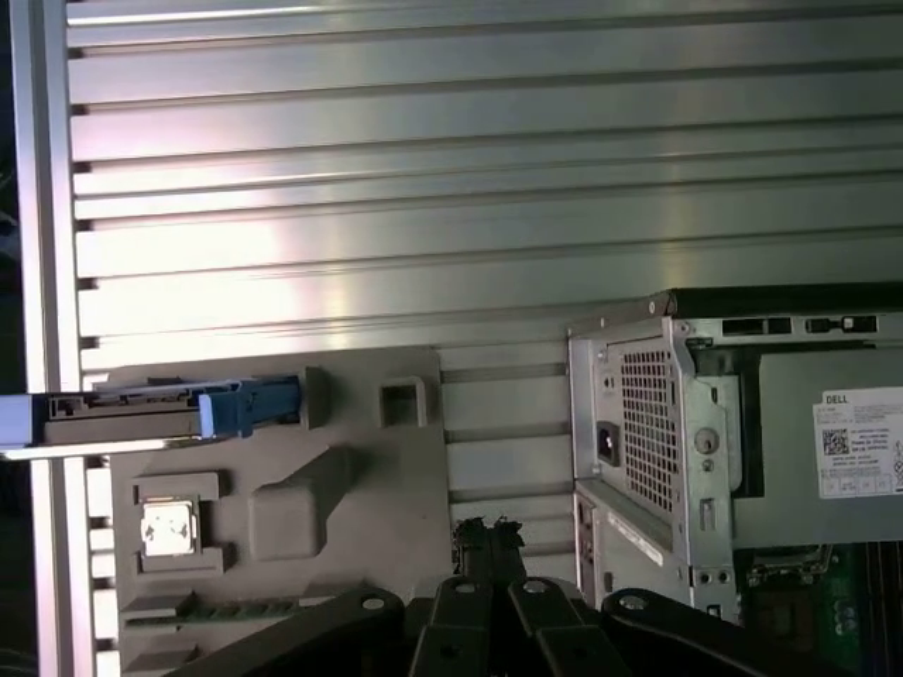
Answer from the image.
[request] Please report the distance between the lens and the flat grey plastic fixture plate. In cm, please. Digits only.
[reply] 36.3
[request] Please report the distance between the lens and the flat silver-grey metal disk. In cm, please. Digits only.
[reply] 21.5
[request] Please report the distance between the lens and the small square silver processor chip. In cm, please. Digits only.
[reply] 34.5
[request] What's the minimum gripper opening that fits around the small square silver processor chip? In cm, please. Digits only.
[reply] 3.4
